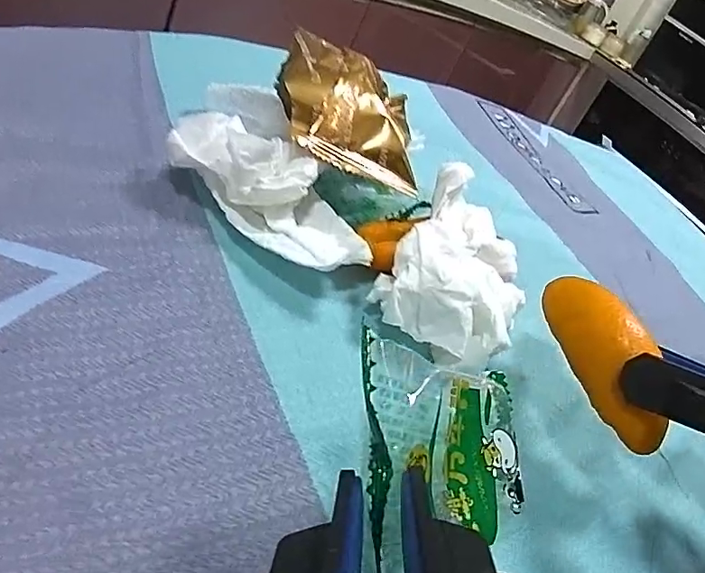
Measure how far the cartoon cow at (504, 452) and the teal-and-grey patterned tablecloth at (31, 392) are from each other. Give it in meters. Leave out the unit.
0.137

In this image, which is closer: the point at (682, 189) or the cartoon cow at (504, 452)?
cartoon cow at (504, 452)

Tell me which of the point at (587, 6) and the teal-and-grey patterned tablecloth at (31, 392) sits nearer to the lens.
teal-and-grey patterned tablecloth at (31, 392)

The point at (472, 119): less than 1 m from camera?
Yes

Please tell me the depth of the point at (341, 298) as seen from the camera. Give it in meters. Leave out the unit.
0.223

